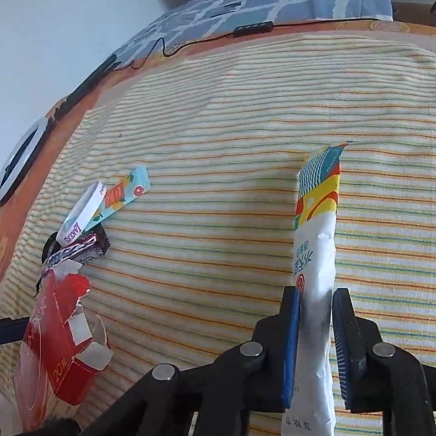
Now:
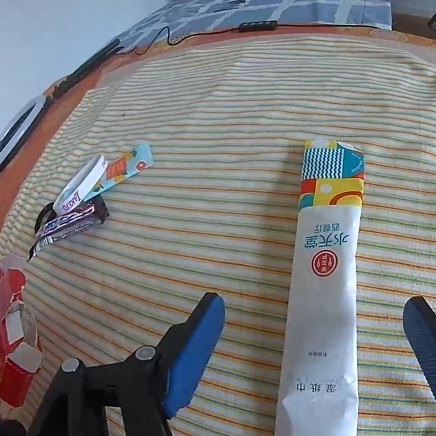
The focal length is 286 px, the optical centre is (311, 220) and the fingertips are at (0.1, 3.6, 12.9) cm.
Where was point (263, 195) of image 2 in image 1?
[262, 218]
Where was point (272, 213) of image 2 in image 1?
[273, 238]
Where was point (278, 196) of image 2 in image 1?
[279, 217]
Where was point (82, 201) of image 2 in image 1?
[83, 231]
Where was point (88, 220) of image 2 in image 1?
[90, 252]
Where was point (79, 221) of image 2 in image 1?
[81, 252]
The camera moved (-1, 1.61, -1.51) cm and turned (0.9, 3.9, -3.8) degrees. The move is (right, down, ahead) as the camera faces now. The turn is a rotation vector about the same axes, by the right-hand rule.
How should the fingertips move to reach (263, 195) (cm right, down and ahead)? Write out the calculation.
Match in image 1: (262, 218)
Lens distortion: small
Without the rotation = (262, 218) rotated by (-0.9, -3.9, 3.8) degrees = (242, 219)
Shift in y = 219 − 195 = 24 px
Pixels from centre = 219 − 220 = -1 px
Depth = (focal length × move down − pixels from centre × move ahead) / shift = (286 × 1.61 − (-1) × (-1.51)) / 24 = (460.46 − 1.51) / 24 = 458.95 / 24 = 19.1 cm
Right of the camera = (x − centre x) × depth / focal length = (263 − 311) × 19.1 / 286 = -3.2 cm
Down from the camera = (y − centre y) × depth / focal length = (195 − 220) × 19.1 / 286 = -1.7 cm
From the fingertips = (right, down, depth) − fingertips = (-3.2, -1.7, 19.1) − (0.1, 3.6, 12.9) = (-3.3, -5.3, 6.2) cm
Between the fingers? no
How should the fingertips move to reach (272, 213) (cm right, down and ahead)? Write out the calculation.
Match in image 1: (273, 238)
Lens distortion: small
Without the rotation = (273, 238) rotated by (-0.9, -3.9, 3.8) degrees = (252, 240)
Shift in y = 240 − 213 = 27 px
Pixels from centre = 240 − 220 = 20 px
Depth = (focal length × move down − pixels from centre × move ahead) / shift = (286 × 1.61 − 20 × (-1.51)) / 27 = (460.46 − (-30.2)) / 27 = 490.66 / 27 = 18.2 cm
Right of the camera = (x − centre x) × depth / focal length = (272 − 311) × 18.2 / 286 = -2.5 cm
Down from the camera = (y − centre y) × depth / focal length = (213 − 220) × 18.2 / 286 = -0.4 cm
From the fingertips = (right, down, depth) − fingertips = (-2.5, -0.4, 18.2) − (0.1, 3.6, 12.9) = (-2.6, -4.0, 5.3) cm
Between the fingers? no
